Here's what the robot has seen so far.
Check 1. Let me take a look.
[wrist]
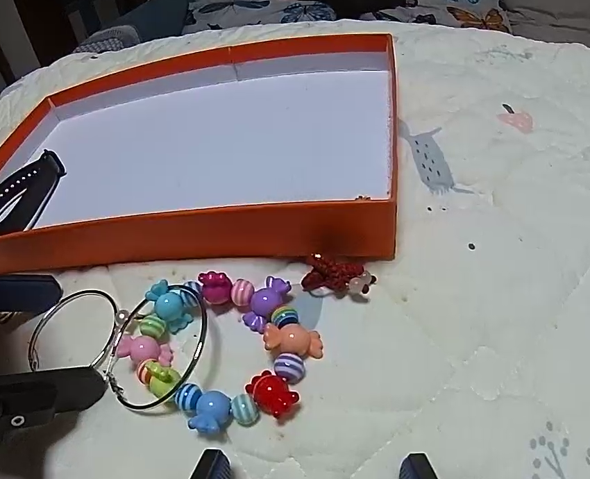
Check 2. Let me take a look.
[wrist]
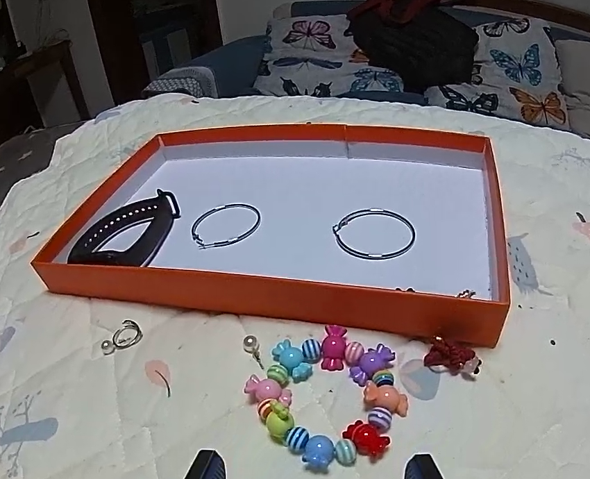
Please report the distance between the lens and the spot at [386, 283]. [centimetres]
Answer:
20.0 cm
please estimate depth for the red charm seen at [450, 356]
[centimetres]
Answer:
15.7 cm
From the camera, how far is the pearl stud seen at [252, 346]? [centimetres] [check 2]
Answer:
17.8 cm
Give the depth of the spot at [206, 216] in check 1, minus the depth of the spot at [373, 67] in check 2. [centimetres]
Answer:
-118.3 cm
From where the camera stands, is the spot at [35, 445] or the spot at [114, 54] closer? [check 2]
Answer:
The spot at [35, 445]
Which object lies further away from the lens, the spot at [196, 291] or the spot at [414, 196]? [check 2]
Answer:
The spot at [414, 196]
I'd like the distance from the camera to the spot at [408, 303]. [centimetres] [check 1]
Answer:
13.4 cm
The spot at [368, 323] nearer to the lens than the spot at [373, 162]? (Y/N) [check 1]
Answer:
Y
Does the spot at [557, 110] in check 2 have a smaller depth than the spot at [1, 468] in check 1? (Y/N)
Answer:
N
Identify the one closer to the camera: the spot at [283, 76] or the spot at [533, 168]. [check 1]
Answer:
The spot at [533, 168]
